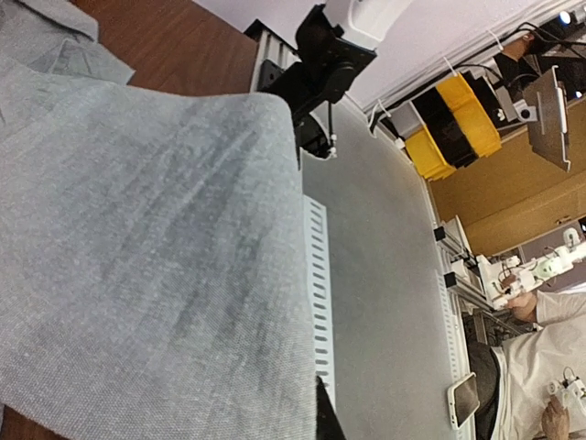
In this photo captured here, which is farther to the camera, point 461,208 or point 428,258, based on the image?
point 461,208

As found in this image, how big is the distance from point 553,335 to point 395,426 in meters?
0.737

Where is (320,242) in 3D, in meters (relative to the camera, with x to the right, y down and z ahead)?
(0.023, 0.015, 0.348)

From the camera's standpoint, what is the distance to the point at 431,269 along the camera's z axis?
0.563 meters

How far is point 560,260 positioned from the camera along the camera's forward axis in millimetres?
655

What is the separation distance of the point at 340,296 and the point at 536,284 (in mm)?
735

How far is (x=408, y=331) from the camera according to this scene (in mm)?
414

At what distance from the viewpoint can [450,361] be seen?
0.489m

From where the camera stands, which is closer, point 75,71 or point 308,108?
point 75,71

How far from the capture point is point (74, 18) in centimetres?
19.1

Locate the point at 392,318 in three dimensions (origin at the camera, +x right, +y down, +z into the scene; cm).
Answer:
(12.4, 12.1, 39.4)

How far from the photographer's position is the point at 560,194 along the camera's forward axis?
1842 mm

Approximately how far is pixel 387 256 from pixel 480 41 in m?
0.459

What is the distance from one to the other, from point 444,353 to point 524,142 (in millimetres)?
2518

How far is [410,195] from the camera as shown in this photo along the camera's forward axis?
0.632 meters

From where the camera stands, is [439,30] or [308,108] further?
[439,30]

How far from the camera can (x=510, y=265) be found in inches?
29.71

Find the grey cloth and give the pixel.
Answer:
(156, 229)
